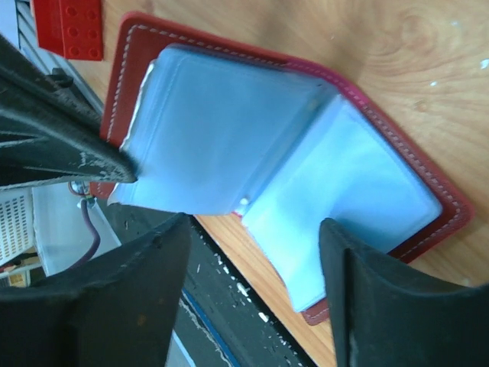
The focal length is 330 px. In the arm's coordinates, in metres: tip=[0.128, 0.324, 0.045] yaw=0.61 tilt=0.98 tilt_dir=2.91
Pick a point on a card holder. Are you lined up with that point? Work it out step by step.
Card holder: pixel (443, 195)
Going straight down, the gripper lands at: (286, 211)
Offset right in the picture ≈ 0.070 m
Offset up in the picture ≈ 0.018 m
Picture right, in the arm's axes = (cos(yaw), sin(yaw)) = (cos(0.61), sin(0.61)) = (0.820, 0.573)
Picture up, in the arm's axes = (-sin(yaw), cos(yaw)) = (-0.573, 0.820)
Move = offset right × picture right + offset up × picture up = 0.070 × (0.820, 0.573) + 0.018 × (-0.573, 0.820) = (0.047, 0.055) m
Target = tip + move = (0.128, 0.324) + (0.047, 0.055) = (0.175, 0.379) m
Length of the move = √(0.047² + 0.055²) = 0.072 m
Lined up (within 0.02 m)? 0.072 ≥ 0.02, so no
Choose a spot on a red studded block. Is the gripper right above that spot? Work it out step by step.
Red studded block: pixel (69, 27)
Going straight down, the gripper lands at: (286, 211)
Offset right in the picture ≈ -0.231 m
Offset up in the picture ≈ 0.124 m
Picture right, in the arm's axes = (cos(yaw), sin(yaw)) = (cos(0.61), sin(0.61)) = (0.820, 0.573)
Picture up, in the arm's axes = (-sin(yaw), cos(yaw)) = (-0.573, 0.820)
Move = offset right × picture right + offset up × picture up = -0.231 × (0.820, 0.573) + 0.124 × (-0.573, 0.820) = (-0.260, -0.031) m
Target = tip + move = (0.128, 0.324) + (-0.260, -0.031) = (-0.132, 0.293) m
Length of the move = √((-0.260)² + (-0.031)²) = 0.262 m
Lined up (within 0.02 m)? 0.262 ≥ 0.02, so no
